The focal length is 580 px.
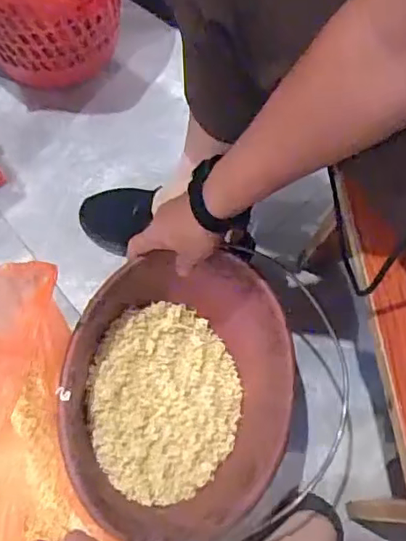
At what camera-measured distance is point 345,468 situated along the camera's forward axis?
28.44 inches

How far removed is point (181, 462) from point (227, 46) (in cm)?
43.0

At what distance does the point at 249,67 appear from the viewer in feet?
1.497

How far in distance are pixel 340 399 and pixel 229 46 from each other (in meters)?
0.467

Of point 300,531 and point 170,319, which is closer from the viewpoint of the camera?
point 300,531

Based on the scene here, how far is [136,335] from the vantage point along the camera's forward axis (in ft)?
2.171

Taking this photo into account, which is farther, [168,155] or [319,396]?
[168,155]

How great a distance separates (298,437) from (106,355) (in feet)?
0.886

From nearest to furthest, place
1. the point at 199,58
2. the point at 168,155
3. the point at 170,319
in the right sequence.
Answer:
the point at 199,58 → the point at 170,319 → the point at 168,155

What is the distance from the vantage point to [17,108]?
0.870m

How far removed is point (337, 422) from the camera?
729 mm

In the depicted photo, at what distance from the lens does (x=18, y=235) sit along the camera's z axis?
80.4cm

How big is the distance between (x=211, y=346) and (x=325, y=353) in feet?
0.491

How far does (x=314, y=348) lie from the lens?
0.756 metres

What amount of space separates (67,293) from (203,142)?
30.1cm

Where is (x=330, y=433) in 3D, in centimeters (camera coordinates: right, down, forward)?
(15.2, 19.3, 72.3)

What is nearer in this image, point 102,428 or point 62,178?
point 102,428

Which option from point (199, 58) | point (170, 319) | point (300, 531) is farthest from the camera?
point (170, 319)

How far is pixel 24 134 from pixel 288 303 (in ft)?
1.514

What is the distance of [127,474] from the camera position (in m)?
0.606

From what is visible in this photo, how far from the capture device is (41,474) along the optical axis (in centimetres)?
64.9

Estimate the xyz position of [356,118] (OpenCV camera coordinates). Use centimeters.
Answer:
(9.9, -9.9, 37.0)

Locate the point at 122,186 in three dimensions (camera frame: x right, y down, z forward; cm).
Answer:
(-11.5, -12.0, 82.0)
